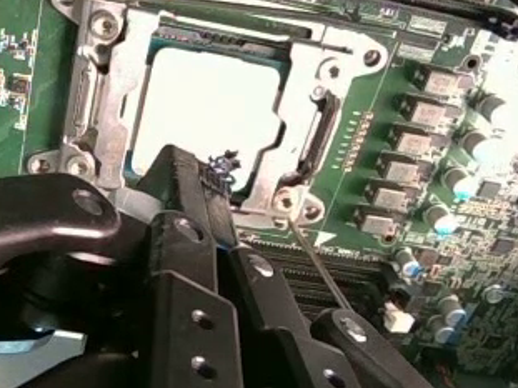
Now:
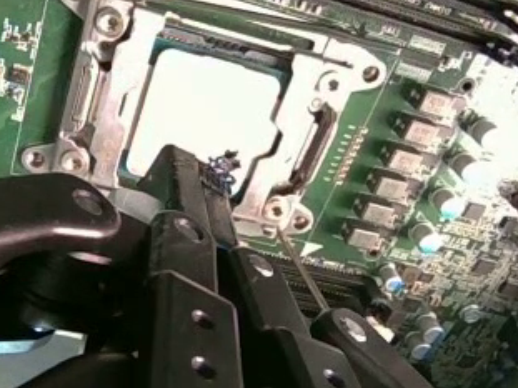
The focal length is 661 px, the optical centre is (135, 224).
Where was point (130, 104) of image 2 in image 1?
[131, 105]
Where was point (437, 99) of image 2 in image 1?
[441, 78]
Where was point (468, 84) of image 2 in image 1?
[473, 61]
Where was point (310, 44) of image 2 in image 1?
[308, 32]
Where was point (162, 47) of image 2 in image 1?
[158, 46]
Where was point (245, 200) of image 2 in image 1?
[253, 193]
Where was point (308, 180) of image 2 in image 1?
[316, 169]
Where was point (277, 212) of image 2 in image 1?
[286, 203]
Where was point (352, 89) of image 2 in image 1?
[354, 74]
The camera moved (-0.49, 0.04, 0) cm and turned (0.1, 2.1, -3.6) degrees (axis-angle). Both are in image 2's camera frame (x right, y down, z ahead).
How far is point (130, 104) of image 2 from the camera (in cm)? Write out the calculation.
In image 1: (131, 105)
Lens distortion: small
Without the rotation = (131, 105) rotated by (-0.1, -2.1, 3.6) degrees = (114, 105)
Disparity in x = 114 − 130 = -16 px
Pixels from centre = 114 − 135 = -21 px
Depth = (focal length × move right − pixels from centre × move ahead) / disparity = (661 × (-0.49) − (-21) × 0) / (-16) = (-323.89 − 0) / (-16) = -323.89 / (-16) = 20.2 cm
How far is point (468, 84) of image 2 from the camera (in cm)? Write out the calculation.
In image 1: (473, 61)
Lens distortion: small
Without the rotation = (473, 61) rotated by (-0.1, -2.1, 3.6) degrees = (452, 86)
Disparity in x = 452 − 468 = -16 px
Pixels from centre = 452 − 135 = 317 px
Depth = (focal length × move right − pixels from centre × move ahead) / disparity = (661 × (-0.49) − 317 × 0) / (-16) = (-323.89 − 0) / (-16) = -323.89 / (-16) = 20.2 cm
